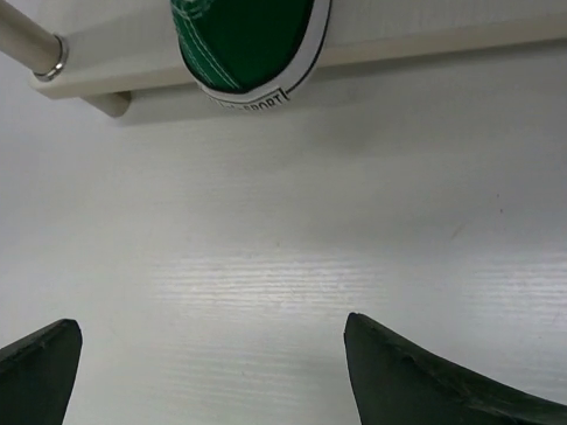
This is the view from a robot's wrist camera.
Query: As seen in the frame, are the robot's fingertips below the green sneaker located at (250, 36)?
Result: Yep
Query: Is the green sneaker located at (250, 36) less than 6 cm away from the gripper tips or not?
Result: Nope
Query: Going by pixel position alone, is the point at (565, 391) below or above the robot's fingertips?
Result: Below
